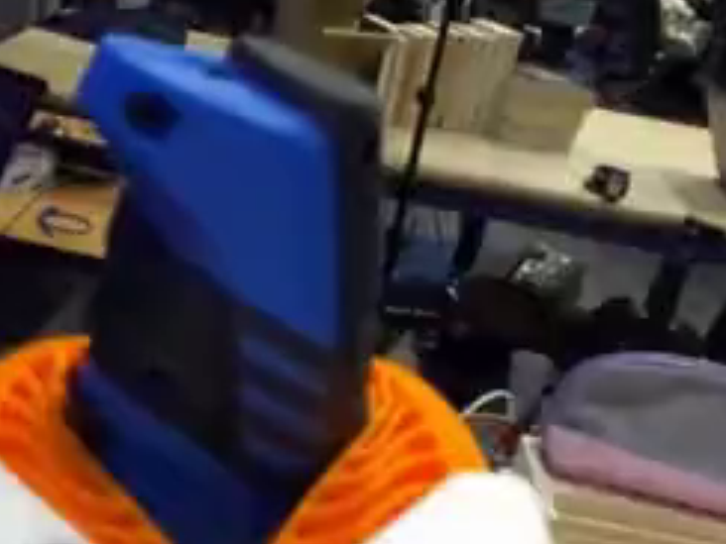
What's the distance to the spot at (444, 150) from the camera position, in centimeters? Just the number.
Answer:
231.8
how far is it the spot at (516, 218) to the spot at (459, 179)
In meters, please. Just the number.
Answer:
0.133
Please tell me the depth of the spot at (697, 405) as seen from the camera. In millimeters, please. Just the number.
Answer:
817
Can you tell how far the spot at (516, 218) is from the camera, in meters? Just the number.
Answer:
2.193
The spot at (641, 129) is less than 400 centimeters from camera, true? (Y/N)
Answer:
Y
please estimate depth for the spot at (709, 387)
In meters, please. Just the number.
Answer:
0.814
